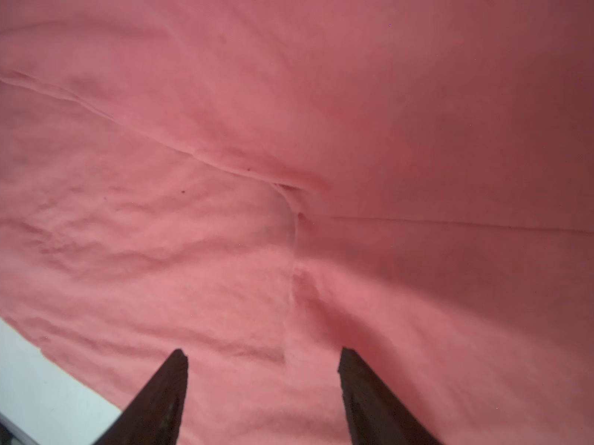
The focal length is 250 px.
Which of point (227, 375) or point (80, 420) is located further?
point (80, 420)

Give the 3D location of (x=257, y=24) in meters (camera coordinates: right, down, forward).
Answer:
(-0.022, -0.101, 0.134)

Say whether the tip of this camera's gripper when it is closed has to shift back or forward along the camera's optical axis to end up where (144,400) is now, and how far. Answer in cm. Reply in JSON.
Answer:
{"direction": "back", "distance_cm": 3.0}

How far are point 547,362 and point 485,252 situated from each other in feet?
0.173

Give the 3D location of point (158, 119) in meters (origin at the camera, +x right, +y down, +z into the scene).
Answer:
(-0.092, -0.064, 0.153)

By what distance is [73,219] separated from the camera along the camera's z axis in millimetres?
184

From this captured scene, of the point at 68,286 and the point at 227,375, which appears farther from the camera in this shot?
the point at 68,286

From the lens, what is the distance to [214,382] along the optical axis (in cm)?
17.6

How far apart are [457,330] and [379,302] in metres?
0.037

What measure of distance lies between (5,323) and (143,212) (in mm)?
242

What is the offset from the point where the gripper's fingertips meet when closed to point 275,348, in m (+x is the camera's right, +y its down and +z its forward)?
(0.000, 0.026, 0.067)

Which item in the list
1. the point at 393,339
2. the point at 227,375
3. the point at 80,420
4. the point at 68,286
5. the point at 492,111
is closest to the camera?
the point at 492,111

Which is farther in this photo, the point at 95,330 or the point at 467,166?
the point at 95,330

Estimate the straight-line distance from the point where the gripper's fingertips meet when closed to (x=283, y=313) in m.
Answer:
0.063

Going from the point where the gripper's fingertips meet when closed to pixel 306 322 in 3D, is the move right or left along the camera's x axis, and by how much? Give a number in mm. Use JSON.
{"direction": "right", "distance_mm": 20}

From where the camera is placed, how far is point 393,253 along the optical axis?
0.138m

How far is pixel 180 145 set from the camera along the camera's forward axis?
6.02 inches

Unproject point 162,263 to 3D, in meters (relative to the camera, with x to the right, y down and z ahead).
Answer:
(-0.098, 0.028, 0.170)

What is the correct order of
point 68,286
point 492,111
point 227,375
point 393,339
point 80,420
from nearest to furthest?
point 492,111, point 393,339, point 227,375, point 68,286, point 80,420

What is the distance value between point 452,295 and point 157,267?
181 millimetres

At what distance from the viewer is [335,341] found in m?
0.151

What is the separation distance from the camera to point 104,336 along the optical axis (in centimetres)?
19.6

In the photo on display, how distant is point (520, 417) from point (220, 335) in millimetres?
163

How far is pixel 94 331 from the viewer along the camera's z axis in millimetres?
198

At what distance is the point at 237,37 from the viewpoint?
13.7 cm

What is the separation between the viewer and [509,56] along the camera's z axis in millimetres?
117

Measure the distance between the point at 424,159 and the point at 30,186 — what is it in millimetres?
303
